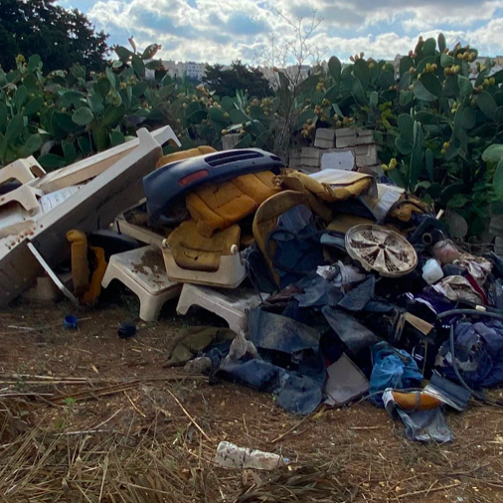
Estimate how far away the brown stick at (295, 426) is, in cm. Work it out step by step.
Endpoints: (270, 442), (326, 408)
Physical size ≈ 27.5 cm
Size in pixels = sqrt((326 - 270)^2 + (442 - 408)^2) = 66 px
Focal length ≈ 570 px
Distance = focal length * physical size / size in pixels = 570 * 27.5 / 66 = 237.5 cm
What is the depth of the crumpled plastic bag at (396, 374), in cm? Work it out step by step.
Endpoints: (382, 341), (382, 406)
Physical size ≈ 31.0 cm
Size in pixels = 406 - 341 = 65 px
Distance = focal length * physical size / size in pixels = 570 * 31.0 / 65 = 271.8 cm
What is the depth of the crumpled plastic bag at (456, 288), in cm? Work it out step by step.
Endpoints: (443, 277), (482, 305)
Physical size ≈ 26.2 cm
Size in pixels = sqrt((482 - 443)^2 + (305 - 277)^2) = 48 px
Distance = focal length * physical size / size in pixels = 570 * 26.2 / 48 = 311.1 cm
